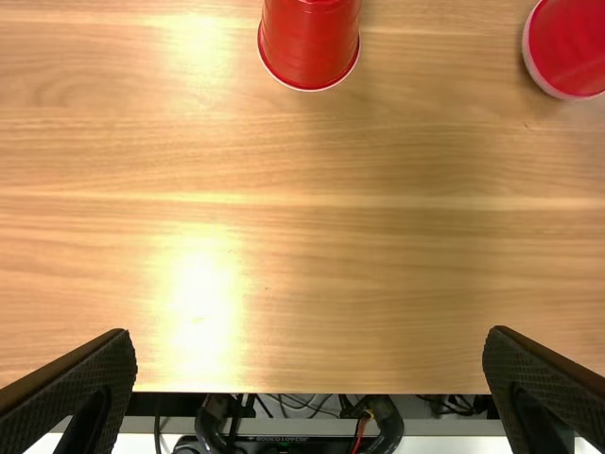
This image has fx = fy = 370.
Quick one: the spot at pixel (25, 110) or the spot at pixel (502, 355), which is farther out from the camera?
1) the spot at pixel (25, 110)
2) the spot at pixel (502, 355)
1) the spot at pixel (25, 110)
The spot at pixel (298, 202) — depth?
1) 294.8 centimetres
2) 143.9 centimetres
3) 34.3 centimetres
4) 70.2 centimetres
3) 34.3 centimetres
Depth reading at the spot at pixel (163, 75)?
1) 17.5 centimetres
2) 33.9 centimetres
2) 33.9 centimetres
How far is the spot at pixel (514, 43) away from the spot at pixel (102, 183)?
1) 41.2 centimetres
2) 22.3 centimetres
1) 41.2 centimetres
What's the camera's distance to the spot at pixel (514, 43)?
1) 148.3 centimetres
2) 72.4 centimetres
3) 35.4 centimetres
3) 35.4 centimetres
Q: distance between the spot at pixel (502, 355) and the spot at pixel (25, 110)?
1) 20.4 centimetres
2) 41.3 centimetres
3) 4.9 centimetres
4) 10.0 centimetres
2) 41.3 centimetres
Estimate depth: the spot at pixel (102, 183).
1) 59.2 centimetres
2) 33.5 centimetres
2) 33.5 centimetres
